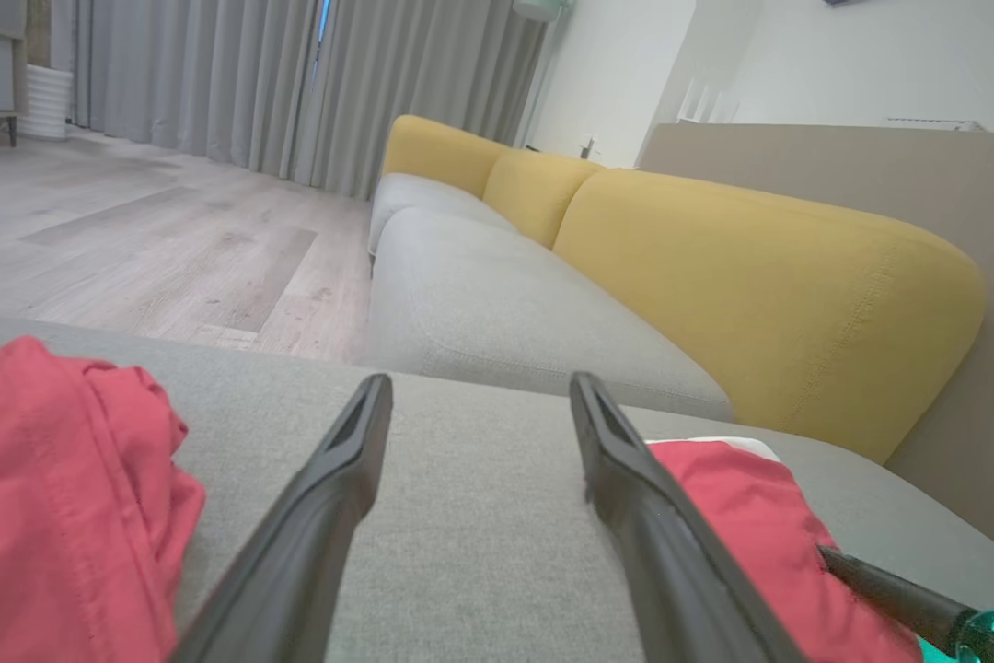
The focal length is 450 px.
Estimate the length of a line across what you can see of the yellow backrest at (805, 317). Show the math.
Physical size ≈ 110.6 cm
Edge pixels: (554, 246), (959, 361)
Size in pixels = sqrt((959 - 554)^2 + (361 - 246)^2) = 421 px
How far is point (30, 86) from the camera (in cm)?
208.2
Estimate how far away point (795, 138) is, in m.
1.14
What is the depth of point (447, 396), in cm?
38.9
